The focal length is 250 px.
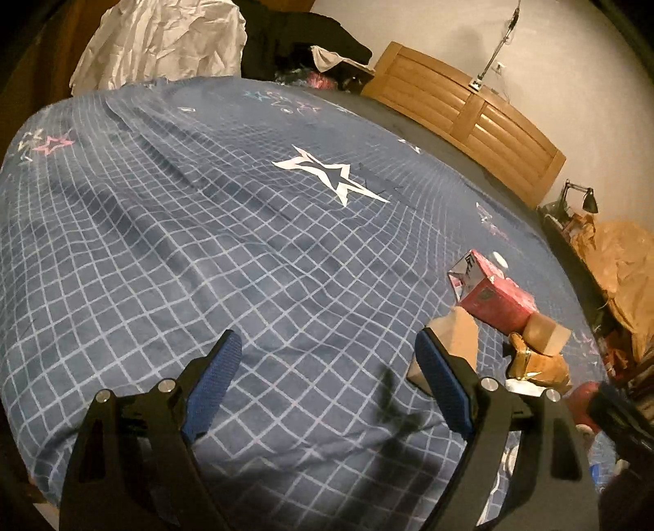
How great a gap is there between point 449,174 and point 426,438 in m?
0.75

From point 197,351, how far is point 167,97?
0.49 m

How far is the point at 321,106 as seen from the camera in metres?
0.64

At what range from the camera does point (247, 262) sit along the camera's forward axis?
0.472ft

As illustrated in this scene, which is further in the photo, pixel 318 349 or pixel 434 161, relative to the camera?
pixel 434 161

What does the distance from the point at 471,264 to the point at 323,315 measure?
16.2 cm

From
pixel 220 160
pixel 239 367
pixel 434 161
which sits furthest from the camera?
pixel 434 161

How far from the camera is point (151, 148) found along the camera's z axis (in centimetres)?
18.9

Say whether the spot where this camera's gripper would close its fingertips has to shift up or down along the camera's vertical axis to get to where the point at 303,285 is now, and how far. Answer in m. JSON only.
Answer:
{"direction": "up", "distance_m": 0.026}

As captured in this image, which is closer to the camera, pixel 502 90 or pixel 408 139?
pixel 408 139

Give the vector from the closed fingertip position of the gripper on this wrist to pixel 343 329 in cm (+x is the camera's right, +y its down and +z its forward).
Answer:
(0.8, -0.2, 0.6)

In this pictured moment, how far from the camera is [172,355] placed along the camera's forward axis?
3.31 inches

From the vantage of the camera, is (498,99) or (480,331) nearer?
(480,331)

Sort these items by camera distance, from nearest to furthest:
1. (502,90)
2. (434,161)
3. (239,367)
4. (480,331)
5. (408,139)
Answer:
(239,367)
(480,331)
(434,161)
(408,139)
(502,90)

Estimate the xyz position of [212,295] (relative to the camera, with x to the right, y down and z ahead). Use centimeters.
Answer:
(-5.9, 1.3, 11.6)

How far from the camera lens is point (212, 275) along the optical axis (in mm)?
125

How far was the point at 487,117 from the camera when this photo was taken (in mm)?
1211

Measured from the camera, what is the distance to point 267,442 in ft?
0.26

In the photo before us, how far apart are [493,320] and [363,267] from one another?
146 millimetres

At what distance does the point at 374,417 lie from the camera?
103 mm

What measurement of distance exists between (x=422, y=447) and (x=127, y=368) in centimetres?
14.1

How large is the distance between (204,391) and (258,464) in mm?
36

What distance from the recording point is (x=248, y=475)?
67mm

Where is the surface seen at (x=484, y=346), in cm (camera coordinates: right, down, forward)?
(13.1, 6.4, 17.5)

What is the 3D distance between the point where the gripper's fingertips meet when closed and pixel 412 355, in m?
0.05

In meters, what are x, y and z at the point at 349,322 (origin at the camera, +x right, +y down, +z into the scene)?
(0.011, 0.030, 0.142)

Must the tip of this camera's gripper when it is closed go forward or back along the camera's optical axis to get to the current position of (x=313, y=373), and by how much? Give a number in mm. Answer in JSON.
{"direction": "back", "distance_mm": 23}
